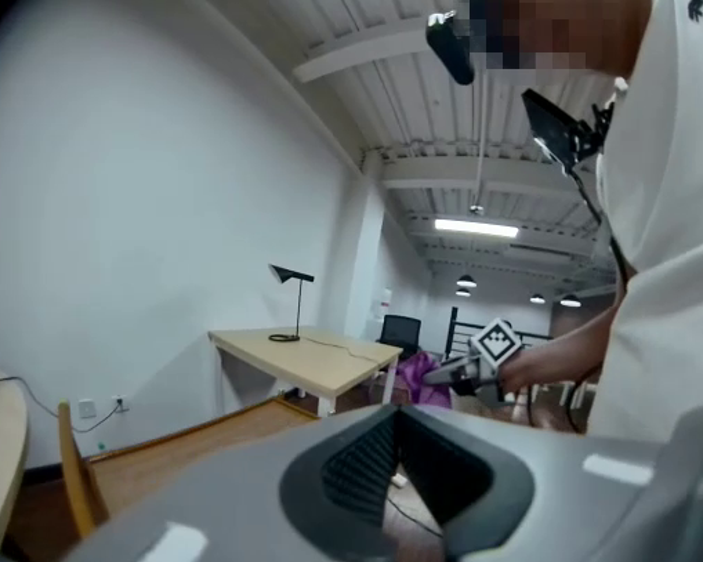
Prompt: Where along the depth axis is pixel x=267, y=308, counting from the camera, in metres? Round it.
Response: Roughly 1.5m

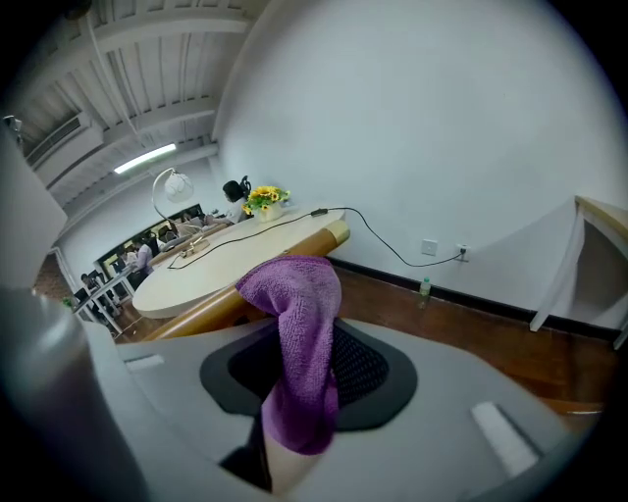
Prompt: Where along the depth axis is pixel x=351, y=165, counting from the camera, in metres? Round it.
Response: Roughly 0.8m

